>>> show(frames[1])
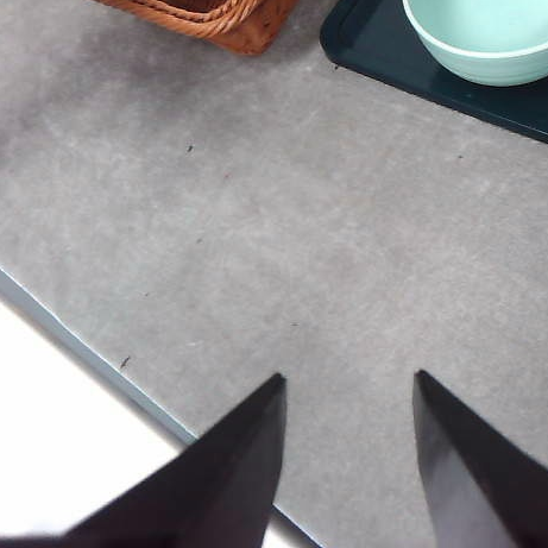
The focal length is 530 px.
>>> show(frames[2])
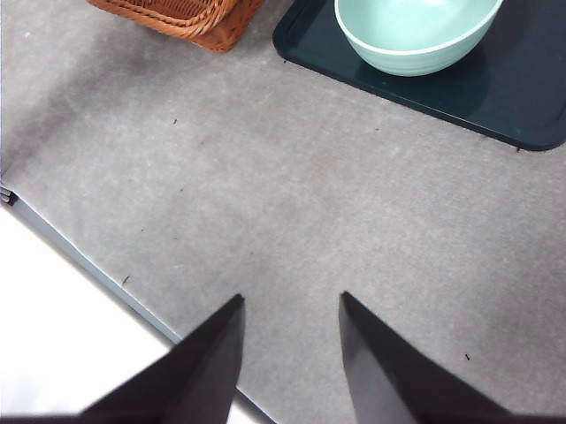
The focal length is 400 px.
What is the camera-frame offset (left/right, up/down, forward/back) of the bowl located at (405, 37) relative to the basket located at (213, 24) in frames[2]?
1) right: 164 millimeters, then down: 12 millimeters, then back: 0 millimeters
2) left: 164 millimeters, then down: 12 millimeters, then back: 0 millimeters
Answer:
1)
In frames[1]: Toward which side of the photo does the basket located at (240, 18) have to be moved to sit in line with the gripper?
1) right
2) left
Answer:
1)
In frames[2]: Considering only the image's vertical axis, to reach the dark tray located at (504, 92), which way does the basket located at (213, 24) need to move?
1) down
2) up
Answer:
1)
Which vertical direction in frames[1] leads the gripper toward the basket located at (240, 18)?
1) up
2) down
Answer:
1)
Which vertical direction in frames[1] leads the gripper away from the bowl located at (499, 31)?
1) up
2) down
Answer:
2)
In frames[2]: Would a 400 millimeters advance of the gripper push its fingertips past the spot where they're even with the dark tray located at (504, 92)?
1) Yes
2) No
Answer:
1)
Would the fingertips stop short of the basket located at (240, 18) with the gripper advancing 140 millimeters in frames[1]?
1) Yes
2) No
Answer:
1)
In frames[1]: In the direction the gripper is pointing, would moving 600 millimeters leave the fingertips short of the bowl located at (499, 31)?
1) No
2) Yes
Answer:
1)
